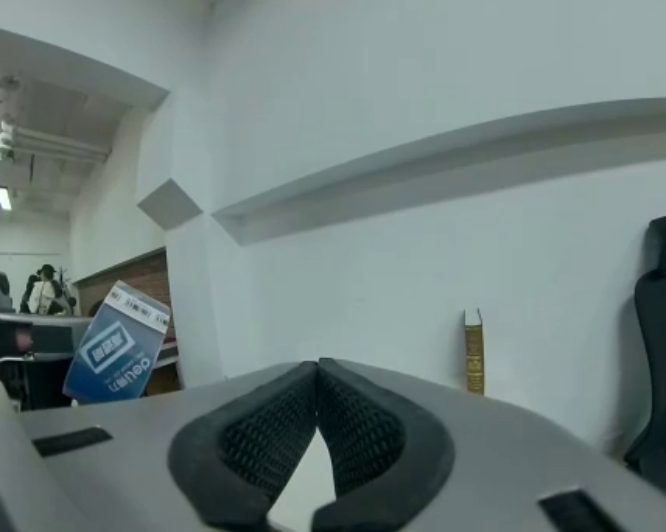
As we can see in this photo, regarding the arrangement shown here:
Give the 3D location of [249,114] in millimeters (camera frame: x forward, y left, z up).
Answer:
(821, 344, 624)

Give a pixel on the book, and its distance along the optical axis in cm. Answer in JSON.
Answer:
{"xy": [475, 352], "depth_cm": 53.9}

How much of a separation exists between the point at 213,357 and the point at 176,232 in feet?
2.083

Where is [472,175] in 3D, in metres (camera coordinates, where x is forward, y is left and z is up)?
(0.651, -0.444, 0.280)

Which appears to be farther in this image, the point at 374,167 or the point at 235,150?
the point at 235,150

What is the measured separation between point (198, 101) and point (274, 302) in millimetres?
1062

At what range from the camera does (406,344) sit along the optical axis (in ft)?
2.549

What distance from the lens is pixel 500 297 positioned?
642 mm

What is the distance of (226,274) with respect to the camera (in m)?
0.996

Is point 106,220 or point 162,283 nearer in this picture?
point 162,283

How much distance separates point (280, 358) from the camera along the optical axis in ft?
3.327

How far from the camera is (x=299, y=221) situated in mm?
936

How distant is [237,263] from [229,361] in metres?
0.443

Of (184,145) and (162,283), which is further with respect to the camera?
(162,283)

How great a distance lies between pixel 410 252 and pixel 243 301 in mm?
765

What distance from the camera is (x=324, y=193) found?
880 millimetres

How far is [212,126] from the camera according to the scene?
92.8 centimetres

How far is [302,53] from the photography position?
27.44 inches
